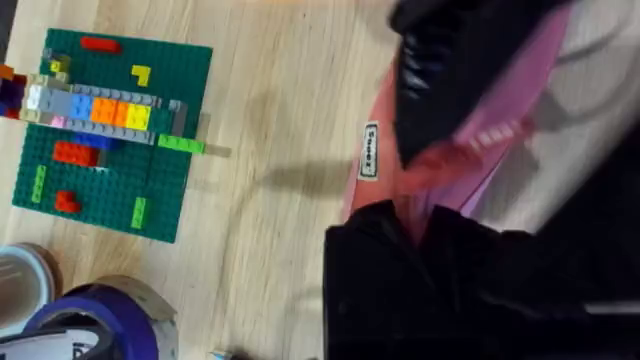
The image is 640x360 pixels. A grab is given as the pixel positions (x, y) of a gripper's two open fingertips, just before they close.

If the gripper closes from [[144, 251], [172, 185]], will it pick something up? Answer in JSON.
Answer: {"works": false, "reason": "slips"}

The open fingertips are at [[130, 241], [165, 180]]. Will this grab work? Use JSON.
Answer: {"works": true}

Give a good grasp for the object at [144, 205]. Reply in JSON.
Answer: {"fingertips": [[131, 208], [163, 216]]}

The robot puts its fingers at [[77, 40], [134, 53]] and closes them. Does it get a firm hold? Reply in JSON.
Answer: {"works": true}

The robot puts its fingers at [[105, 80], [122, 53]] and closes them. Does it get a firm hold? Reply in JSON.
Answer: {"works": false, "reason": "finger_hits_object"}

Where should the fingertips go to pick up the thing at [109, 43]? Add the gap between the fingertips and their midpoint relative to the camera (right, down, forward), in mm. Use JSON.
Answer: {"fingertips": [[101, 66], [108, 30]], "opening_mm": 31, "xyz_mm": [-182, -116, 312]}

